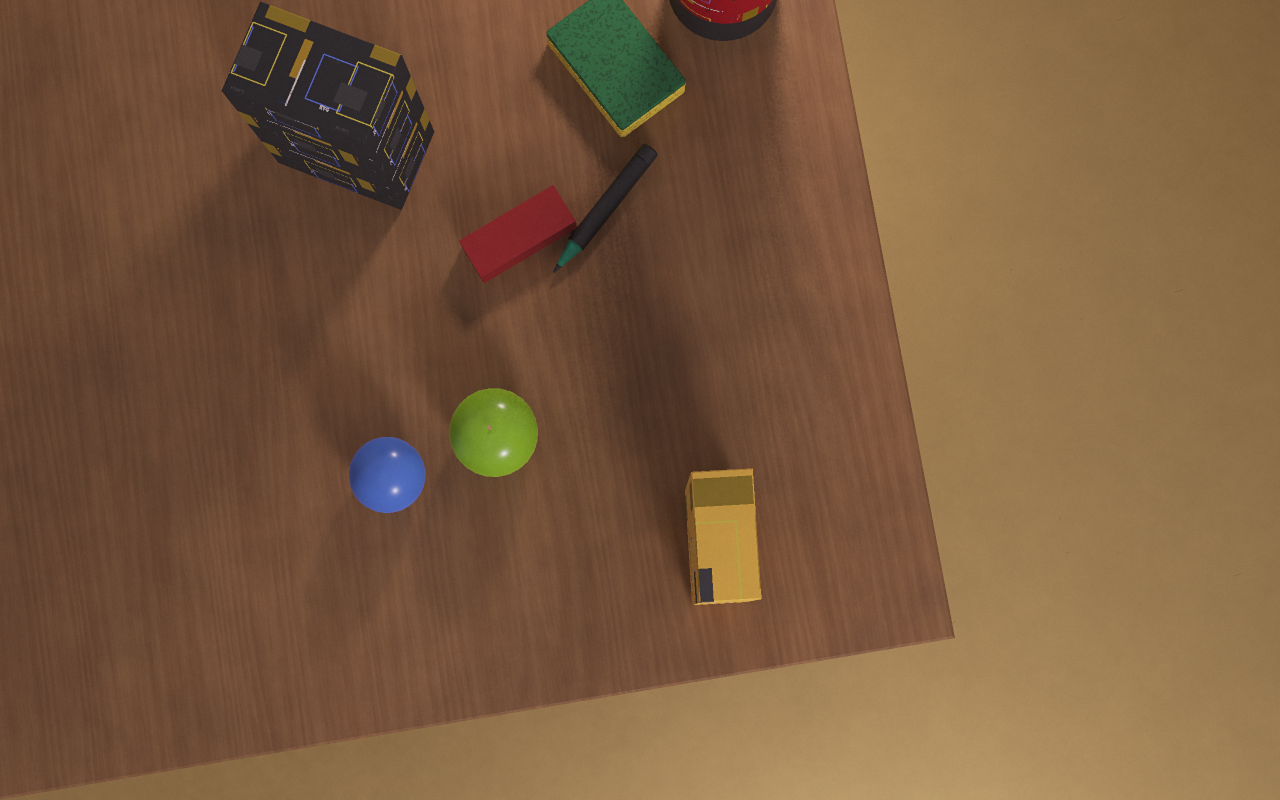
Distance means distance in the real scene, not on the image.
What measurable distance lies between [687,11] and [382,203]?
279 millimetres

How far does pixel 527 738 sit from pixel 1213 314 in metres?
0.97

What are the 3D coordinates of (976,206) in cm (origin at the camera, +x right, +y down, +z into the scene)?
(41.3, -23.7, 210.7)

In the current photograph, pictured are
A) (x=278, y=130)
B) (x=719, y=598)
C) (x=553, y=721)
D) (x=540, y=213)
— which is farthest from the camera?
(x=553, y=721)

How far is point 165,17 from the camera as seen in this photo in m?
1.36

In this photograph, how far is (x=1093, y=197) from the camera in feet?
6.92

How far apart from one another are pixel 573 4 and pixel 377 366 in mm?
326

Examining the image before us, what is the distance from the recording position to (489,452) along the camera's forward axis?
1256 millimetres

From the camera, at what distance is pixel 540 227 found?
4.303ft

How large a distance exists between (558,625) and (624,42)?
0.45 metres

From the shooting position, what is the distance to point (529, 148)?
4.409 feet

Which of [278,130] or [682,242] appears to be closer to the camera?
[278,130]

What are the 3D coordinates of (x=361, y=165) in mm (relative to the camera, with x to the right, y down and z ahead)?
(-199, -167, 1225)

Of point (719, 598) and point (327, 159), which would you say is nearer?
point (719, 598)

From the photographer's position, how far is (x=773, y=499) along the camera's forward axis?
1.31 meters

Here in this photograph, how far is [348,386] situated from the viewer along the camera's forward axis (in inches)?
51.97

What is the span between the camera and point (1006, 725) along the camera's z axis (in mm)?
2027
